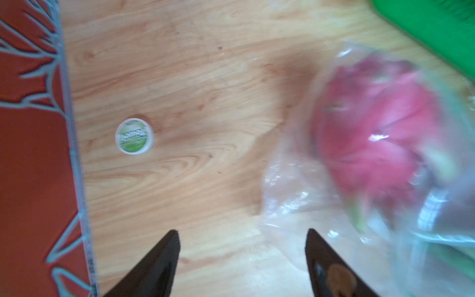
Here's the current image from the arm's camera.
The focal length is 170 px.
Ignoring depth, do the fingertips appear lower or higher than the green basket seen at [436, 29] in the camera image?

Lower

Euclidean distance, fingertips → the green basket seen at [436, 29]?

Approximately 342mm

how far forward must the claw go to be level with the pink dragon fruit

Approximately 57mm

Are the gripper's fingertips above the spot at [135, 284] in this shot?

Yes

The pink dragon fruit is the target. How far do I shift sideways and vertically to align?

103mm right, then 45mm up

